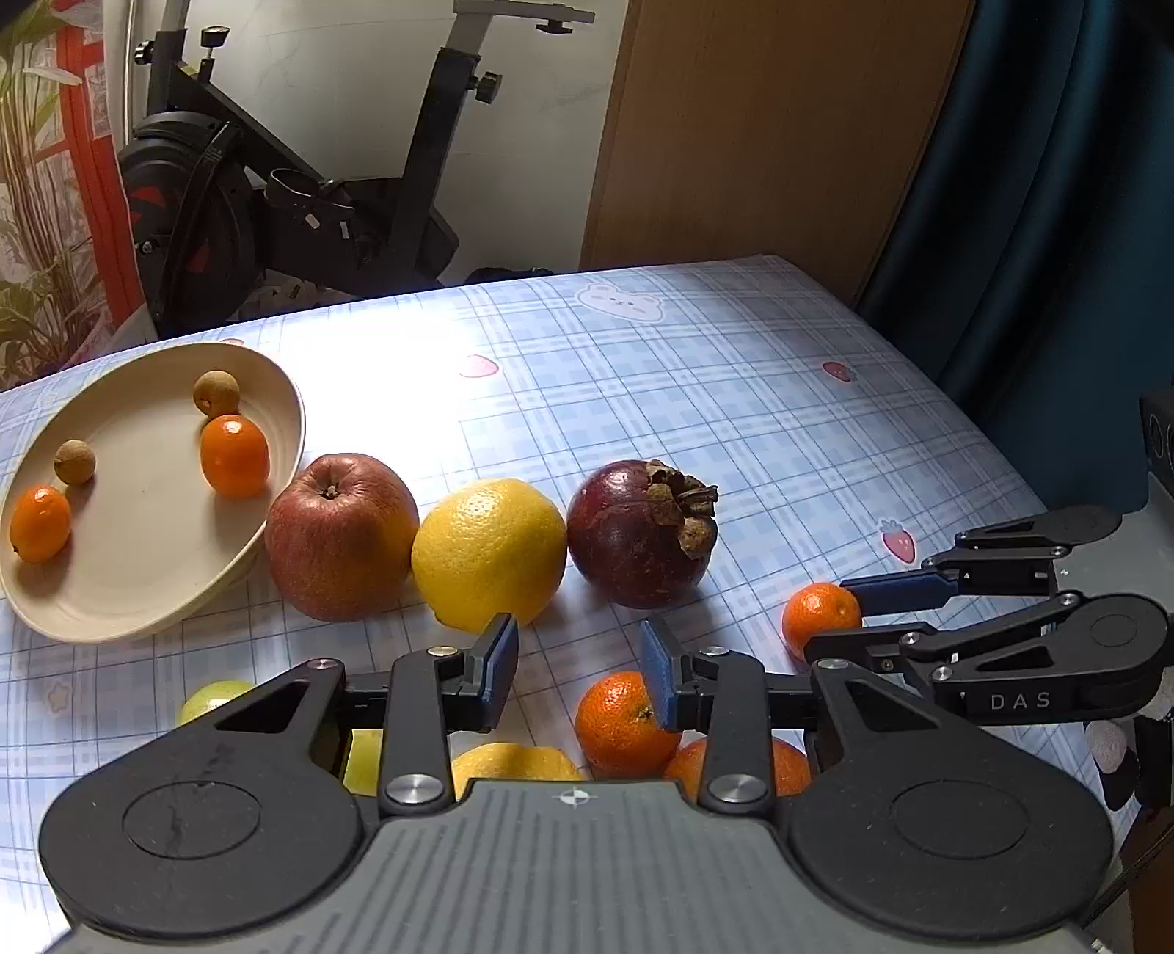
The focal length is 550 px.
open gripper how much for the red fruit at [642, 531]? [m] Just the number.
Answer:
0.058
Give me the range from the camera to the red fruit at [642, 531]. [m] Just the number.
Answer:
0.195
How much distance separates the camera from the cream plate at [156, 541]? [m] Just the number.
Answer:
0.206
